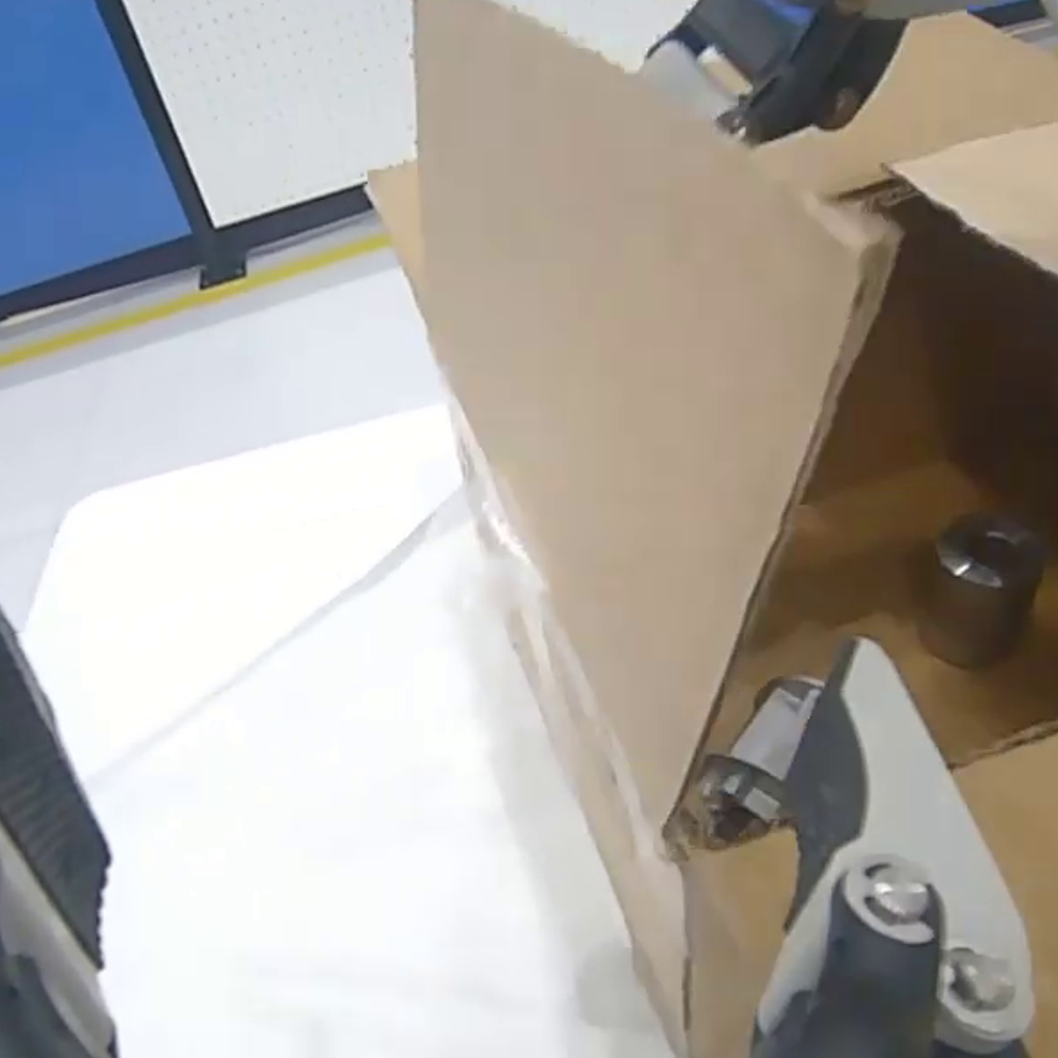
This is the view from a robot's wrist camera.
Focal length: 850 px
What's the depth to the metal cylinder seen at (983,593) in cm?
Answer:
approximately 32.0 cm
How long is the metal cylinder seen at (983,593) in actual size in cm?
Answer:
approximately 6.3 cm
